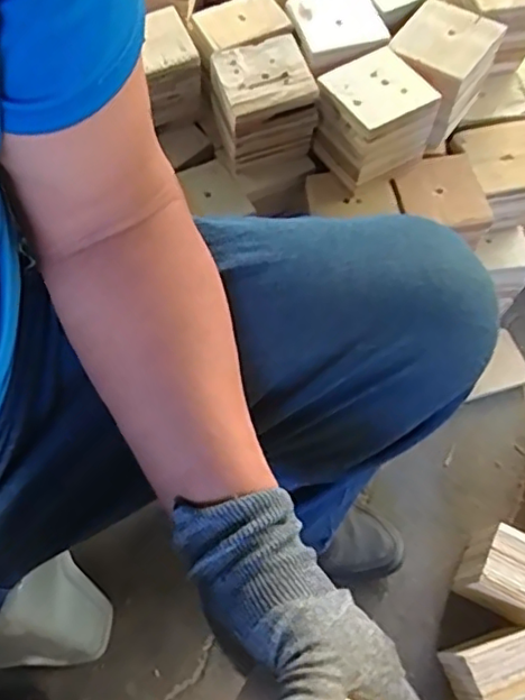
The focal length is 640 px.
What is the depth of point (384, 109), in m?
0.64
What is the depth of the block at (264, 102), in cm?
70.7
